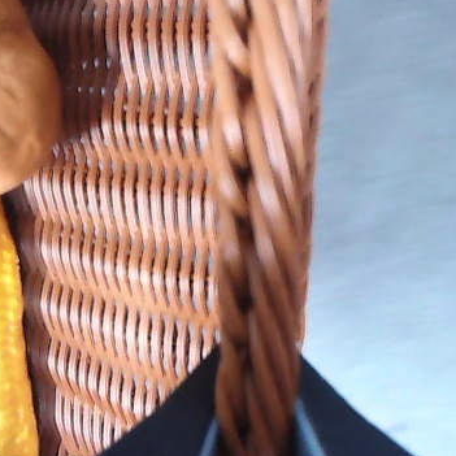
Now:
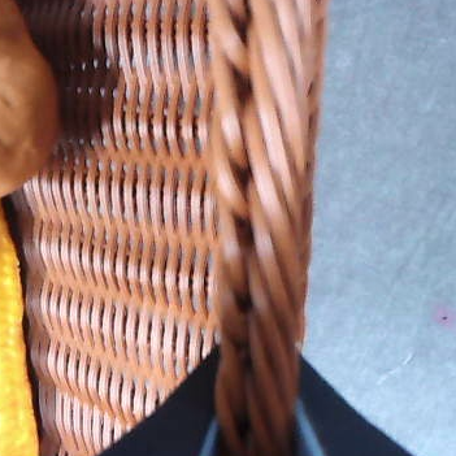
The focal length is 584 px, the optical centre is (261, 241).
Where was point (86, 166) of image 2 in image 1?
moved
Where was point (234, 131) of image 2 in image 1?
moved
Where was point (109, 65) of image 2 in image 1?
moved
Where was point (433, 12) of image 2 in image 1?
out of view
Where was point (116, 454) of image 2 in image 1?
on the gripper
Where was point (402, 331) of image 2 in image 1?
out of view
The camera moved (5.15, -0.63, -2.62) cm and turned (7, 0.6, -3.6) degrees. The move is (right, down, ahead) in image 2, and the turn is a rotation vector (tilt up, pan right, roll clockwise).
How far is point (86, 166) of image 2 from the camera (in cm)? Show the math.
Match in image 1: it moved, so can't triangulate
Depth ≈ 18.5 cm
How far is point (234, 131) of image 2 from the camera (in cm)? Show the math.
Match in image 1: it moved, so can't triangulate
Depth ≈ 9.0 cm
